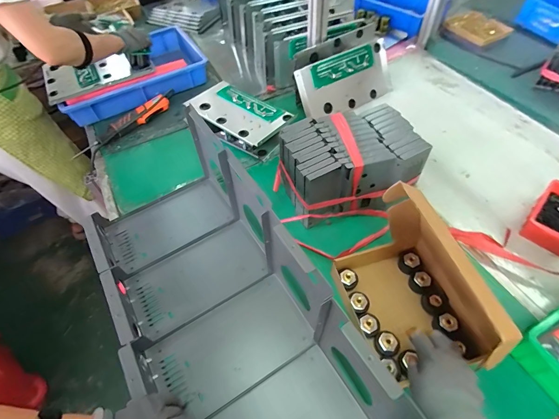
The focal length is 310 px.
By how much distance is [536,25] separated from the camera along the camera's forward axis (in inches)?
41.82

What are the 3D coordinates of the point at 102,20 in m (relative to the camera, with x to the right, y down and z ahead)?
(-0.676, -0.721, 1.180)

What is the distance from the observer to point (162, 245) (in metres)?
0.65

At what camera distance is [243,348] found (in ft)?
1.78

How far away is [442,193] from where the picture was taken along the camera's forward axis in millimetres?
725

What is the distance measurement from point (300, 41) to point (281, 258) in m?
0.65

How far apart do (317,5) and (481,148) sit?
0.54 m

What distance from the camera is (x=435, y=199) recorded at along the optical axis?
28.23 inches

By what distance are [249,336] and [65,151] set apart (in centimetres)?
80.9

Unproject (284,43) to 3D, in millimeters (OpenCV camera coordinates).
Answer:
(13, -459, 871)

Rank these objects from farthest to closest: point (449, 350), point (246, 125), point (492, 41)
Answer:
point (492, 41) → point (246, 125) → point (449, 350)

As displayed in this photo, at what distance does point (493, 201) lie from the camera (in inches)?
28.03

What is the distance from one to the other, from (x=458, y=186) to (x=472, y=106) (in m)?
0.32

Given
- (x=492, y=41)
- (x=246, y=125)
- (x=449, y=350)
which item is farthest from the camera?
(x=492, y=41)

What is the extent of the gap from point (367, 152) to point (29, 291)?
5.346 feet

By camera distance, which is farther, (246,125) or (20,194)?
(20,194)

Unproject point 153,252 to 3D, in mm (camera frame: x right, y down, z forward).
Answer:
(-260, 88, 641)

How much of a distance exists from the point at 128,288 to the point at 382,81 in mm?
848

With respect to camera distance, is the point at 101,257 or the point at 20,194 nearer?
the point at 101,257

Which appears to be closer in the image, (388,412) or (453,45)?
(388,412)

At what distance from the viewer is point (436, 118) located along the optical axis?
2.881ft

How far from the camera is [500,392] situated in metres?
0.49

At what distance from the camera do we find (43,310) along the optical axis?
1.36 meters
